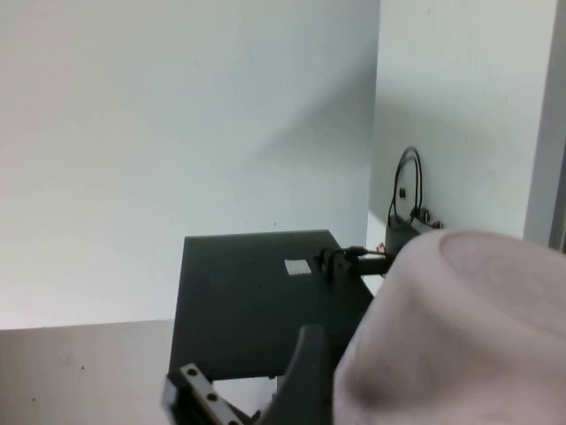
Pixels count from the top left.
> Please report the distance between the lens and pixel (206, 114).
Approx. 105.6cm.
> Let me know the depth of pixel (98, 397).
Approx. 226.1cm.
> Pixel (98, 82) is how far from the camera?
Approx. 100.1cm.
